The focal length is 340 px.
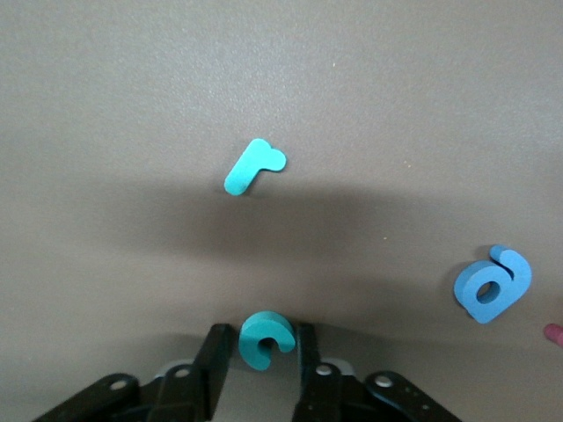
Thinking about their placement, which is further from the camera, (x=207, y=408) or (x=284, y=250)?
(x=284, y=250)

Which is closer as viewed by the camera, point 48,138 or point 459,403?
point 48,138

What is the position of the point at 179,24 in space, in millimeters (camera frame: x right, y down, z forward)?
(-40, -73, 129)

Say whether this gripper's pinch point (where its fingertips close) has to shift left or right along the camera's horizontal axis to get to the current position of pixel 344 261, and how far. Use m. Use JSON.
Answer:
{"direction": "right", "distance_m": 0.037}

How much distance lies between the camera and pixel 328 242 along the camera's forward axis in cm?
14.9

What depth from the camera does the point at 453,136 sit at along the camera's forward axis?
142 millimetres

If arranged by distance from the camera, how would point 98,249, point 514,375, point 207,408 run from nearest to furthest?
1. point 207,408
2. point 98,249
3. point 514,375

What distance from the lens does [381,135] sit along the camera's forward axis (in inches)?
5.54

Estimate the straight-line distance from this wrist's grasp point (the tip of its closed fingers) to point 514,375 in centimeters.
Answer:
12.5

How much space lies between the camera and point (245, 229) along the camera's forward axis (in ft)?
0.481

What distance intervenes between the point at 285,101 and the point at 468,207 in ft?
0.300

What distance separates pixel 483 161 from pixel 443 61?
4.5 cm

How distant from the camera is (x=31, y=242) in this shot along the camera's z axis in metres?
0.144

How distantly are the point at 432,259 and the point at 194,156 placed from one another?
11.3cm

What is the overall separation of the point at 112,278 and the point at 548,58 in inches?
8.03

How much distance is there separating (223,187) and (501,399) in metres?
0.171

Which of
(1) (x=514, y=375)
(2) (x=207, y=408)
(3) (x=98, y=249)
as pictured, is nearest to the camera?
(2) (x=207, y=408)

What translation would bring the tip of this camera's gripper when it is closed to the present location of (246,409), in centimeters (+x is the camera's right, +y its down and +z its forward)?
(-0.8, 3.2, 0.0)

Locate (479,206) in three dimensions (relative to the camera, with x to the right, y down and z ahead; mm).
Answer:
(86, -4, 148)

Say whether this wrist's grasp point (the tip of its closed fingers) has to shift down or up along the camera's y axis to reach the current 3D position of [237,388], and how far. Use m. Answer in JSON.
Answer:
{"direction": "down", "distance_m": 0.021}

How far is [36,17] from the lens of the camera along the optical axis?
12.7 cm

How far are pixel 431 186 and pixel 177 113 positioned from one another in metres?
0.110

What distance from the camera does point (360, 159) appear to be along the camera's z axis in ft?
0.467

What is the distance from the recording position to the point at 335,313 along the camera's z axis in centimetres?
15.6

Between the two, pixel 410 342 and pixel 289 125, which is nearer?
pixel 289 125

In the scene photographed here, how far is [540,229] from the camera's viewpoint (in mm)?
151

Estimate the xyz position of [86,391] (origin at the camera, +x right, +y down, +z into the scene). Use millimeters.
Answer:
(-61, 55, 104)
